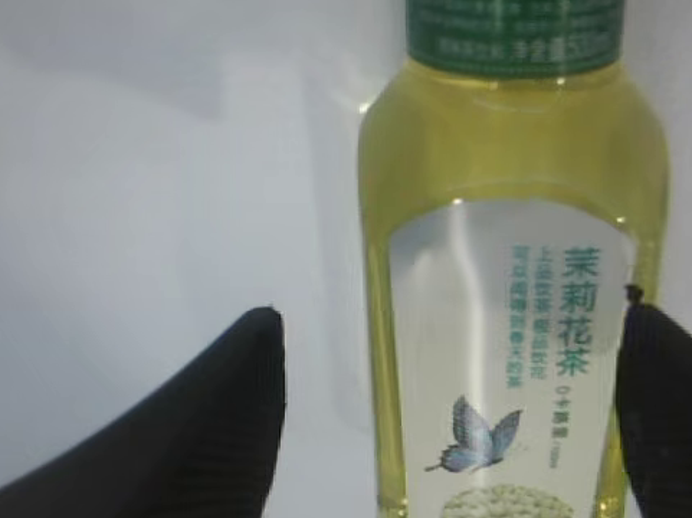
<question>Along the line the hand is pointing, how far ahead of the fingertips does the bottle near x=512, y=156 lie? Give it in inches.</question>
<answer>The bottle near x=512, y=156 is 0.5 inches ahead.</answer>
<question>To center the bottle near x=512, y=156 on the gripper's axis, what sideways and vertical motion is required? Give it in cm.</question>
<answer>It's 1.0 centimetres to the right and 3.2 centimetres up in the gripper's frame.</answer>
